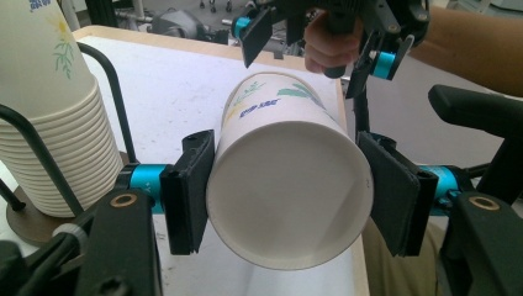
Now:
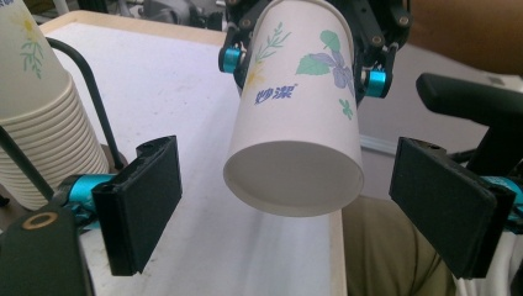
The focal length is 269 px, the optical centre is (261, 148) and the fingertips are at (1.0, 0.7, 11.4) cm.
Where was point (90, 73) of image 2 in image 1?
[115, 76]
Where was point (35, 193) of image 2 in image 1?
[54, 196]
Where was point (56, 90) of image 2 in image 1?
[82, 92]
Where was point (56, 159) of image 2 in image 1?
[77, 162]
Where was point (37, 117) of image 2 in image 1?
[64, 118]
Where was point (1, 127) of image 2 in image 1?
[32, 126]
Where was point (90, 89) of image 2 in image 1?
[114, 92]
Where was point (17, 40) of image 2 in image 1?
[52, 39]
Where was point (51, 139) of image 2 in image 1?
[74, 141]
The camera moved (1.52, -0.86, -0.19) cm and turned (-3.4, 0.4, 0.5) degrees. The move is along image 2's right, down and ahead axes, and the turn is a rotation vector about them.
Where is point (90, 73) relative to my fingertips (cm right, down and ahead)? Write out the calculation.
Same point in image 1: (115, 76)
Lens distortion: small
Without the rotation = (115, 76) rotated by (3.4, -0.4, -0.5) degrees = (109, 60)
Shift in x = 109 - 90 = 19 px
Pixels from centre = 109 - 261 = -152 px
Depth = (focal length · move right - pixels from centre · move ahead) / shift = (269 · 1.52 - (-152) · (-0.19)) / 19 = (408.88 - 28.88) / 19 = 380 / 19 = 20.0 cm
Right of the camera ≈ -12.9 cm
Down from the camera ≈ -5.6 cm
From the fingertips = (right, down, depth) - fingertips = (-12.9, -5.6, 20.0) - (1.0, 0.7, 11.4) = (-13.9, -6.3, 8.6) cm
Between the fingers? no
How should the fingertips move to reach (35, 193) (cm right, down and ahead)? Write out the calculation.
Same point in image 1: (54, 196)
Lens distortion: small
Without the rotation = (54, 196) rotated by (3.4, -0.4, -0.5) degrees = (53, 182)
Shift in x = 53 - 35 = 18 px
Pixels from centre = 53 - 261 = -208 px
Depth = (focal length · move right - pixels from centre · move ahead) / shift = (269 · 1.52 - (-208) · (-0.19)) / 18 = (408.88 - 39.52) / 18 = 369.36 / 18 = 20.5 cm
Right of the camera ≈ -17.5 cm
Down from the camera ≈ 3.5 cm
From the fingertips = (right, down, depth) - fingertips = (-17.5, 3.5, 20.5) - (1.0, 0.7, 11.4) = (-18.5, 2.8, 9.1) cm
Between the fingers? no
